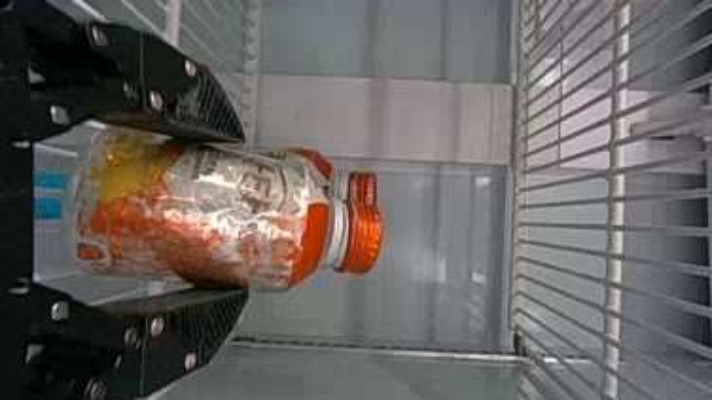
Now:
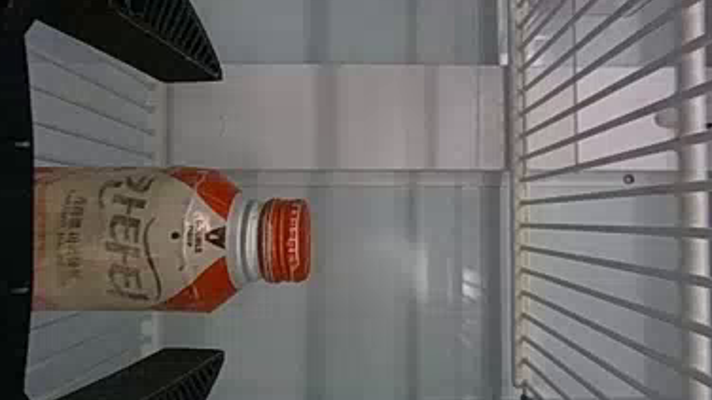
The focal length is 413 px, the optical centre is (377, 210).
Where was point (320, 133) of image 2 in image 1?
[371, 131]
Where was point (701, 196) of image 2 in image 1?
[621, 178]
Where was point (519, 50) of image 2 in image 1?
[525, 74]
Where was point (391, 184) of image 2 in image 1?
[421, 172]
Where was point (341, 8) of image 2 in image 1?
[389, 36]
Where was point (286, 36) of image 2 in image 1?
[346, 56]
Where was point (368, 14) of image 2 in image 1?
[409, 41]
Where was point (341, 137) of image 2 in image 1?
[386, 135]
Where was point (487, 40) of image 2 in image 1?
[501, 64]
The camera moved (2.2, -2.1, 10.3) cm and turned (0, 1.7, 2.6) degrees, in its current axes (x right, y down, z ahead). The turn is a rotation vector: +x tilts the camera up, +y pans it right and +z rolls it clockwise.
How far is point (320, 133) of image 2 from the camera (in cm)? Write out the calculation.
Same point in image 1: (371, 131)
Lens distortion: small
With the camera's turn undone = (371, 131) rotated by (0, -1.7, -2.6) degrees = (355, 132)
Shift in x = 355 − 320 = 35 px
Pixels from centre = 355 − 377 = -22 px
Depth = (focal length × move right − pixels from centre × move ahead) / shift = (413 × 2.2 − (-22) × 10.3) / 35 = (908.6 − (-226.6)) / 35 = 1135.2 / 35 = 32.4 cm
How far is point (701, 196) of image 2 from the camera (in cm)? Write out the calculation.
Same point in image 1: (621, 178)
Lens distortion: small
With the camera's turn undone = (621, 178) rotated by (0, -1.7, -2.6) degrees = (603, 168)
Shift in x = 603 − 701 = -98 px
Pixels from centre = 603 − 377 = 226 px
Depth = (focal length × move right − pixels from centre × move ahead) / shift = (413 × 2.2 − 226 × 10.3) / (-98) = (908.6 − 2327.8) / (-98) = -1419.2 / (-98) = 14.5 cm
